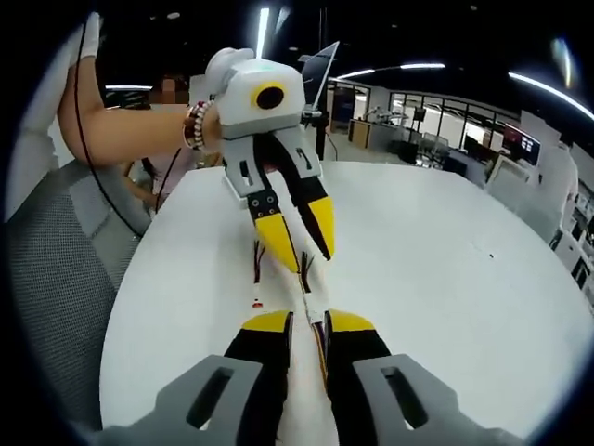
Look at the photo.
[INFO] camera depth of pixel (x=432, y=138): 4.085 meters
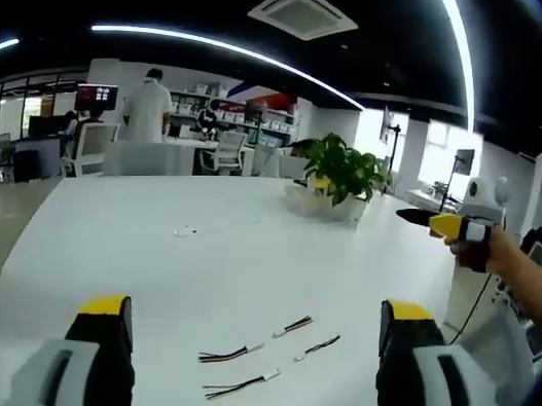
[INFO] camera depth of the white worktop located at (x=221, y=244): 0.515 meters
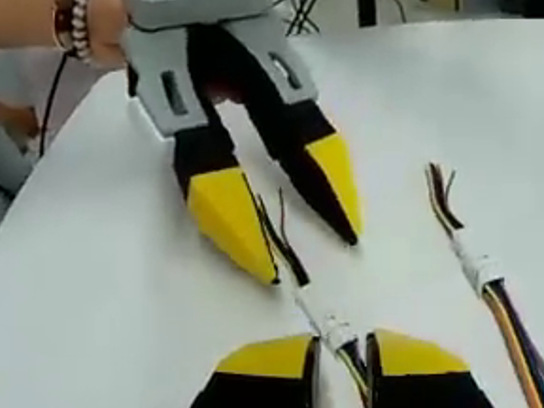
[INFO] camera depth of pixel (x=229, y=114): 0.330 meters
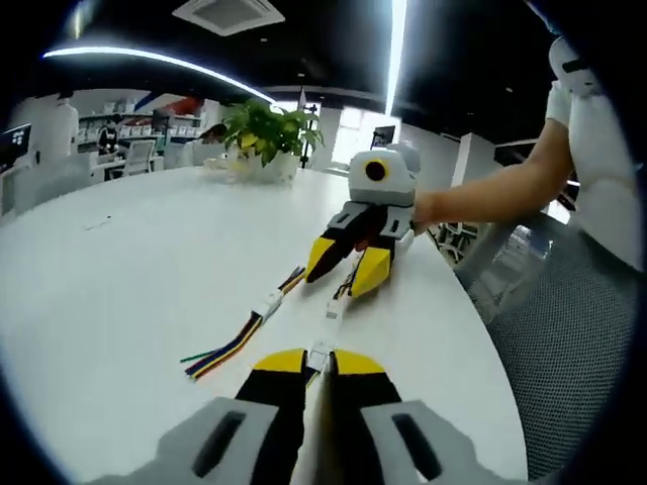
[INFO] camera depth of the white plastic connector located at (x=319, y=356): 0.127 meters
